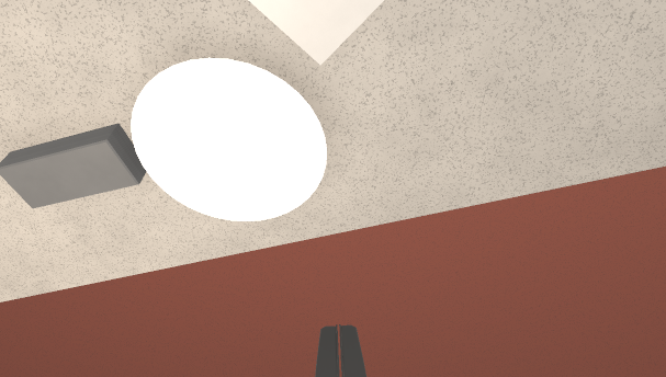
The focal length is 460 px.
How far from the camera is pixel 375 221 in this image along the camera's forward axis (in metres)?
0.519

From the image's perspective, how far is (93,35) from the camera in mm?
394

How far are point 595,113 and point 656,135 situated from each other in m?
0.068

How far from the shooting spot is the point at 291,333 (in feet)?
6.303

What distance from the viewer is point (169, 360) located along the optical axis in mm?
2093

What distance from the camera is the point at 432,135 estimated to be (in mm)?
445

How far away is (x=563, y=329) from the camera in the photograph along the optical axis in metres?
1.834

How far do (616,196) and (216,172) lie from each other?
1.338 m

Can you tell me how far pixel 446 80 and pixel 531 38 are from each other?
0.241ft

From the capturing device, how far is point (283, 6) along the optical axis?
37.1 centimetres

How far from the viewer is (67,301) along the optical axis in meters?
1.831

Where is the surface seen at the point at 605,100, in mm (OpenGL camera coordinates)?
(242, 78, -416)

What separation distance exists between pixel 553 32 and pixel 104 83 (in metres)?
0.388

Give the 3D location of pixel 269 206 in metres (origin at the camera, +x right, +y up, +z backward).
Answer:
(-0.067, -0.020, -0.484)

